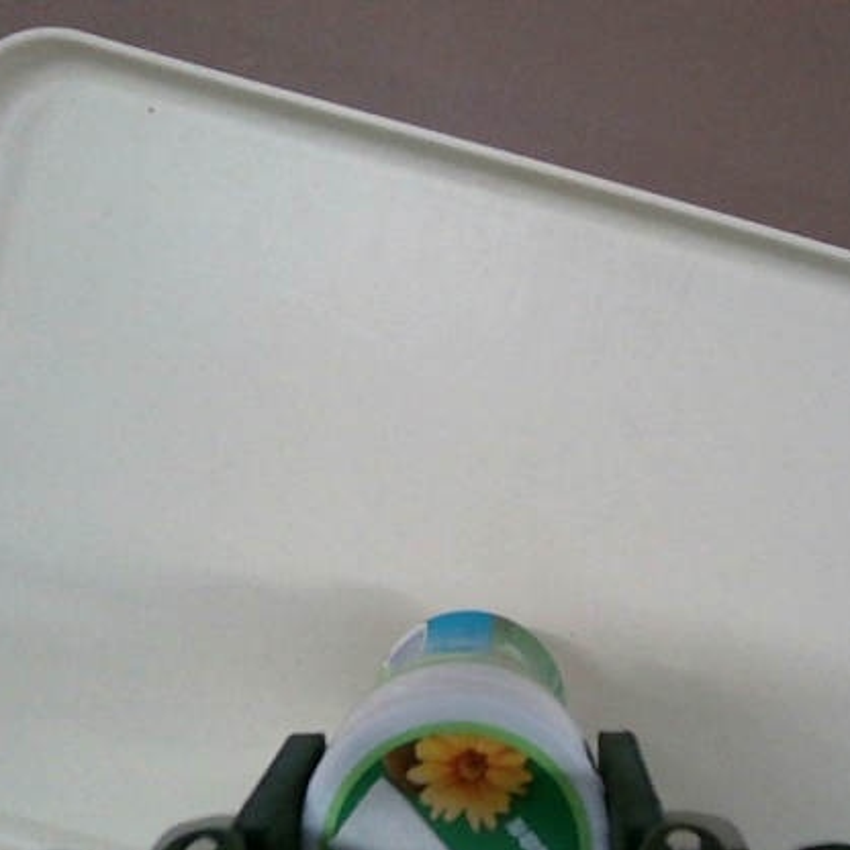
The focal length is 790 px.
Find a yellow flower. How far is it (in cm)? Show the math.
Pixel: (466, 775)
Edge pixels: (418, 765), (516, 794)
Apparent size = √((516 - 418)² + (794 - 765)²) = 102 px
Real size ≈ 1.7 cm
Depth = focal length · real size / apparent size = 790 · 1.7 / 102 = 13.2 cm
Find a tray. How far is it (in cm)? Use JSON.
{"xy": [270, 376], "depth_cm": 25.6}
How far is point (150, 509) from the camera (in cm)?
25.9
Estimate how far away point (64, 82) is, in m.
0.252
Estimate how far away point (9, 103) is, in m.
0.252
